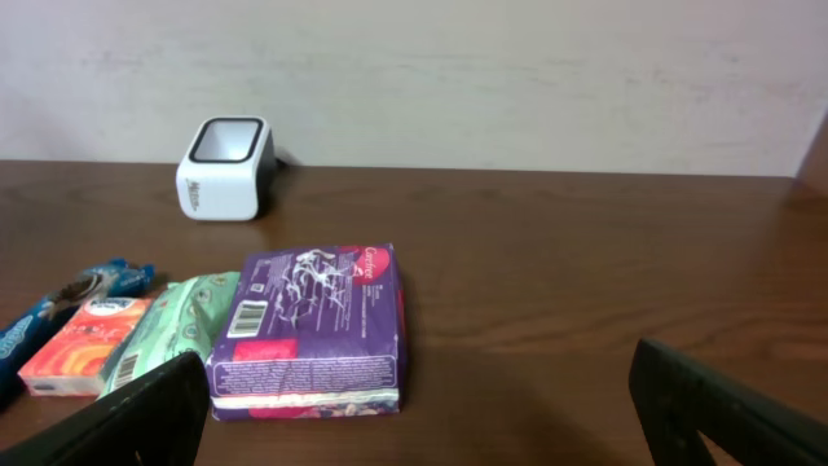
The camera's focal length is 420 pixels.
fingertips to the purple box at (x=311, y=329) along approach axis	14 centimetres
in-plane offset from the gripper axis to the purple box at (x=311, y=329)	left 6 centimetres and down 9 centimetres
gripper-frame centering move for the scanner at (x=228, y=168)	left 20 centimetres and down 5 centimetres
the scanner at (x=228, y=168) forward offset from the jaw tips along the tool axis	36 centimetres
